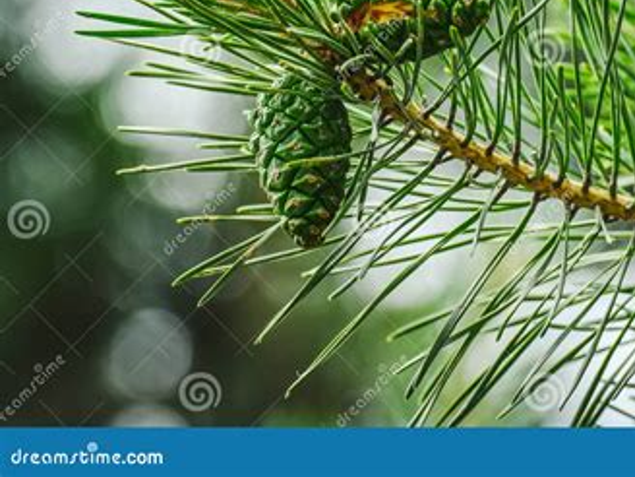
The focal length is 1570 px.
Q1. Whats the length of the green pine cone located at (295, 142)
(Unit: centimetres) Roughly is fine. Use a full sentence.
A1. End to end, the green pine cone located at (295, 142) spans about 4 centimetres.

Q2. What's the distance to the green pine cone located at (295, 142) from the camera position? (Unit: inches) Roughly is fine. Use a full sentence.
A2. The depth of the green pine cone located at (295, 142) is 16 inches.

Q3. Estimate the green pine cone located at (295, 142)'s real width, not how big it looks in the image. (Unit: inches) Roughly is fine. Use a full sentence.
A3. The breadth of the green pine cone located at (295, 142) is about 1 inch.

